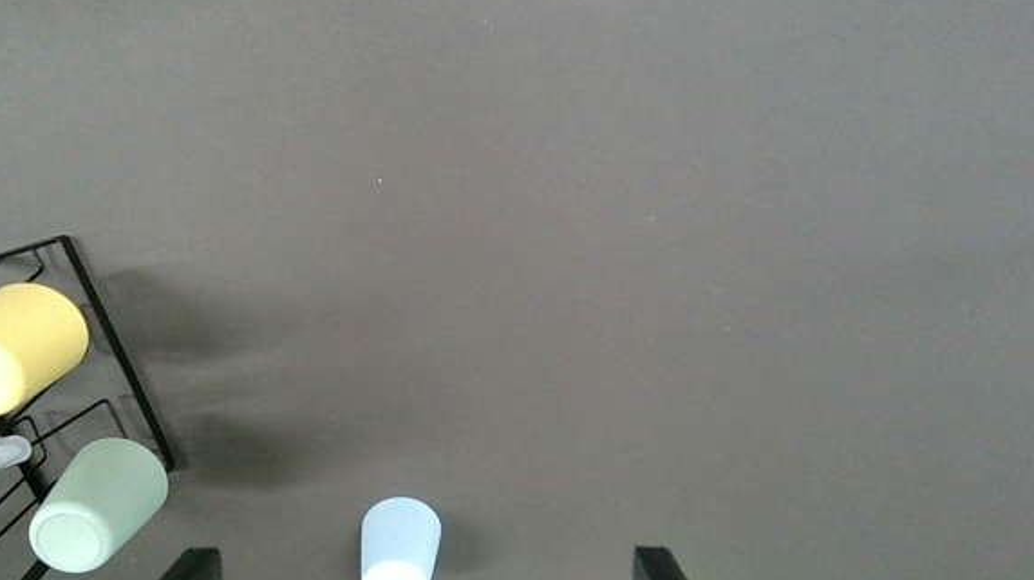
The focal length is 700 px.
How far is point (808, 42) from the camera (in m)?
0.530
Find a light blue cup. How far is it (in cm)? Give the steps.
Position in the image: (400, 555)
Edge pixels: (360, 556), (438, 556)
Apparent size = 438 - 360 = 78 px
Actual size ≈ 7.1 cm
Depth = focal length * actual size / apparent size = 700 * 7.1 / 78 = 63.7 cm
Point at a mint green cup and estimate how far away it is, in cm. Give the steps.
Position in the image: (100, 505)
Edge pixels: (62, 475), (131, 538)
Apparent size = sqrt((131 - 62)^2 + (538 - 475)^2) = 93 px
Actual size ≈ 6.8 cm
Depth = focal length * actual size / apparent size = 700 * 6.8 / 93 = 51.2 cm
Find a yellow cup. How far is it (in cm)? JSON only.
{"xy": [9, 349], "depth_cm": 44.6}
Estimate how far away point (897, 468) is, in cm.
66.8
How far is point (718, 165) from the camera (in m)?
0.562
